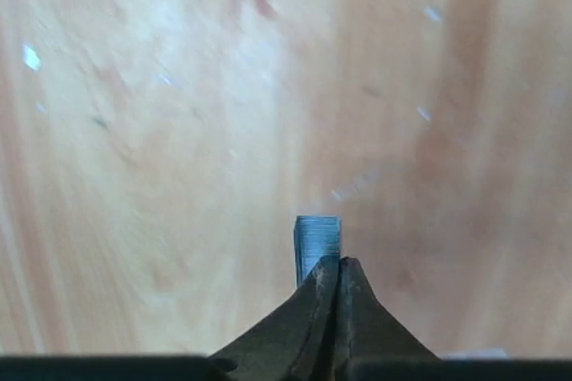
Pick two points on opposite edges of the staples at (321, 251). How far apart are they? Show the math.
Physical size: about 1.3 cm
Endpoints: (294, 251), (339, 251)
Size in pixels = 339 - 294 = 45 px
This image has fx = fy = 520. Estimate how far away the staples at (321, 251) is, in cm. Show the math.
Distance = focal length * physical size / size in pixels = 520 * 1.3 / 45 = 15.0 cm
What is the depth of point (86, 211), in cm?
17.8
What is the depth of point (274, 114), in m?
0.16
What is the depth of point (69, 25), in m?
0.15
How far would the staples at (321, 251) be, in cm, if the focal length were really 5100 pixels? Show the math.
Distance = focal length * physical size / size in pixels = 5100 * 1.3 / 45 = 147.3 cm
